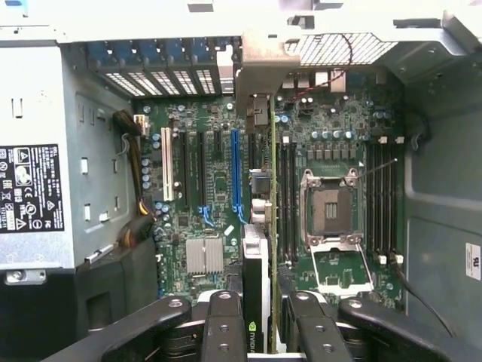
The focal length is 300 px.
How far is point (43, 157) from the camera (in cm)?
21.6
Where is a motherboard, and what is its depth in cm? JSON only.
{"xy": [208, 175], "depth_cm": 36.2}
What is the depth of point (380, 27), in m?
0.220
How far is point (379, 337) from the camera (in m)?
0.090
